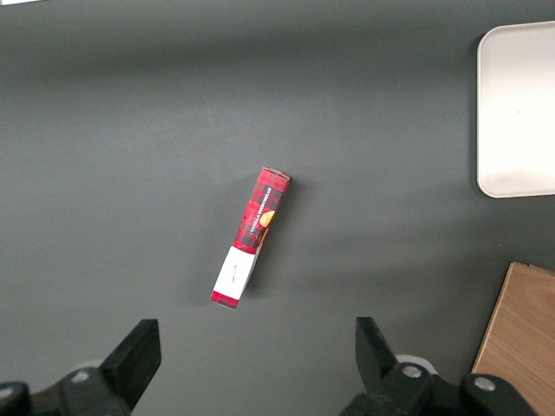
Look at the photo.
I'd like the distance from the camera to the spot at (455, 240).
54.7 cm.
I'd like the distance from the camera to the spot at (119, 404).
8.5 cm.
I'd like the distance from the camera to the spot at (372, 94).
52.1 cm.
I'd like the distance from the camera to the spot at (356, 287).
56.4 cm.
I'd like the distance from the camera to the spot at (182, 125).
53.8 cm.
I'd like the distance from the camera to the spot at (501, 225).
54.3 cm.
